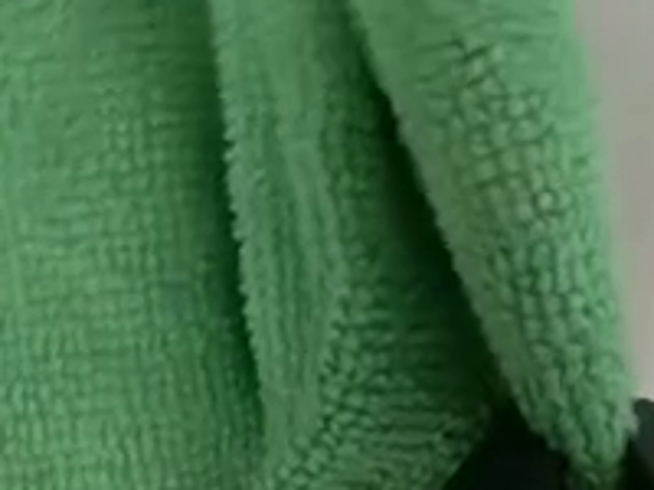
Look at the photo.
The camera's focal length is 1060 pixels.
[INFO] the spot at pixel (217, 181) depth estimate (centimetres): 13.8
[INFO] range the spot at pixel (184, 416) to the spot at pixel (220, 220) (centimetres): 2.6
[INFO] the spot at pixel (220, 220) vs the spot at pixel (374, 305) depth delta (centimetres): 2.8
[INFO] which farther the spot at pixel (125, 220) vs the spot at pixel (488, 60): spot at pixel (125, 220)
